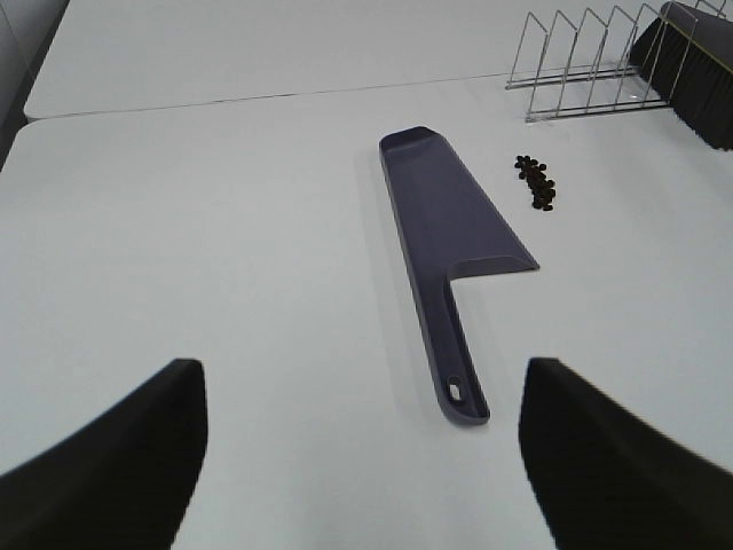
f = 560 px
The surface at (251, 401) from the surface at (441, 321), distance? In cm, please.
15.1
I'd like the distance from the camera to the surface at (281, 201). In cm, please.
52.8
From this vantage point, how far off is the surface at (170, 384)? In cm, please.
10.2
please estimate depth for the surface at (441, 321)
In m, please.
0.430
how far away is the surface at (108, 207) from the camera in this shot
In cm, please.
52.6
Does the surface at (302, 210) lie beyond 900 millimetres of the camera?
No.
